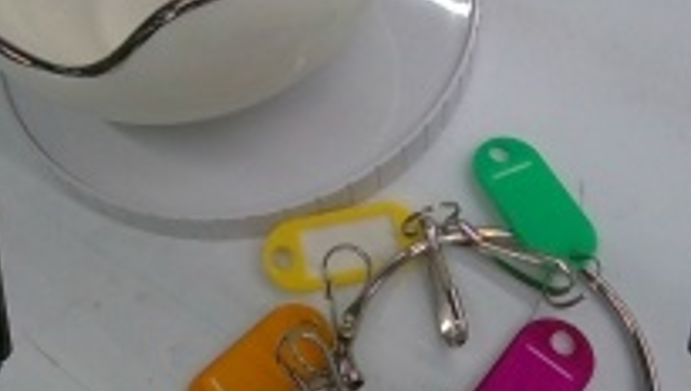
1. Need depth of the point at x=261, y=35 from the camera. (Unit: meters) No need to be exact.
0.17 m
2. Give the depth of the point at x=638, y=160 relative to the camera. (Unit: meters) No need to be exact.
0.23 m
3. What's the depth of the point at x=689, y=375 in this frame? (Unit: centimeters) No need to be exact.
21 cm
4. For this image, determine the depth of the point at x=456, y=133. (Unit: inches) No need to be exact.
9 in
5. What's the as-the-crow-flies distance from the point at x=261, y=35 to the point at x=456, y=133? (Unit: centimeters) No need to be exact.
9 cm
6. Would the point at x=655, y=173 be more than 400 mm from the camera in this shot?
no
